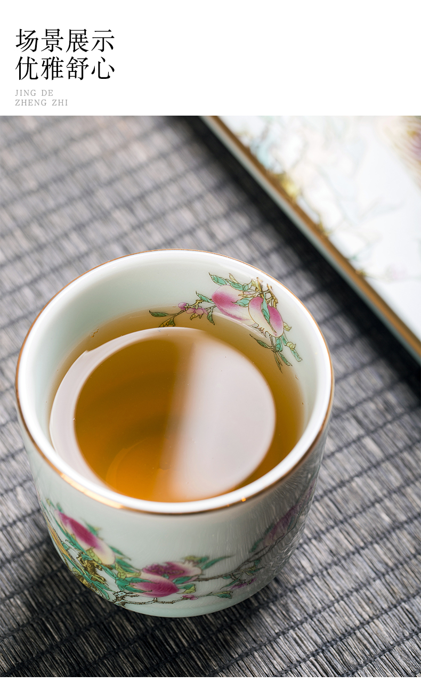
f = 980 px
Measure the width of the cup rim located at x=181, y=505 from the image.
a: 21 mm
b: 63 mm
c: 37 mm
b: 63 mm
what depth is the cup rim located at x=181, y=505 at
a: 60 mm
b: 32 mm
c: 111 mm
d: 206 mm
d: 206 mm
